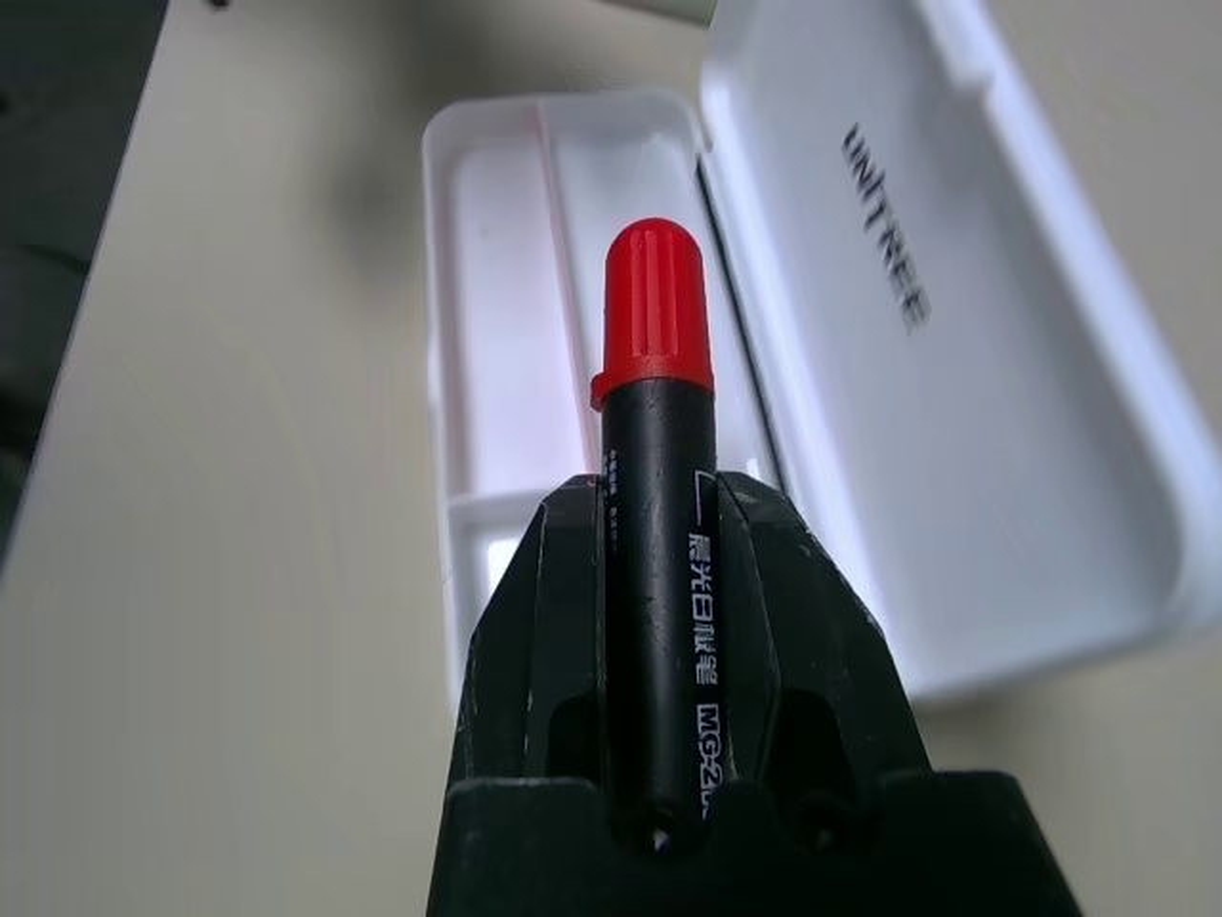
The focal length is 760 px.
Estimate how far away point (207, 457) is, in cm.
19.9
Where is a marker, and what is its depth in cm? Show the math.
Location: (659, 480)
Endpoints: (603, 539), (716, 534)
Span in pixels = sqrt((716 - 603)**2 + (539 - 534)**2) = 113 px
Real span ~ 1.6 cm
Depth = focal length * real span / span in pixels = 760 * 1.6 / 113 = 10.8 cm
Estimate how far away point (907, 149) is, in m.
0.15
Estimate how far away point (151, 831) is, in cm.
16.2
